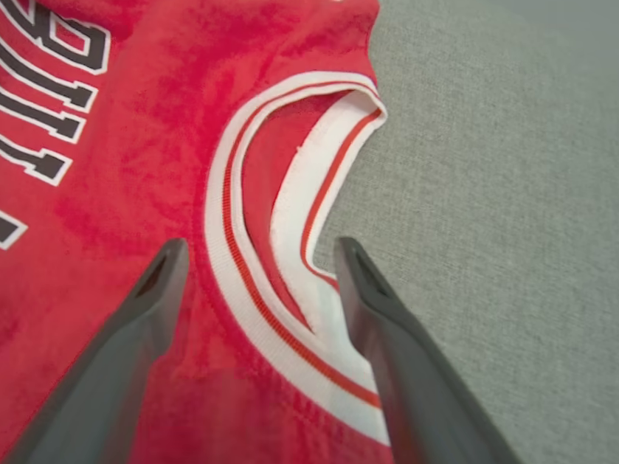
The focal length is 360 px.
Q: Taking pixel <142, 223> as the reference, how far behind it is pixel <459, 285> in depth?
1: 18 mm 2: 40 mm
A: 2
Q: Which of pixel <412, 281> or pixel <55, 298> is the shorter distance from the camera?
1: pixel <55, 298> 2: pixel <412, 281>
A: 1
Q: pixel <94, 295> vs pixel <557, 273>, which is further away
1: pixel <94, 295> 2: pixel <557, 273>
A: 2
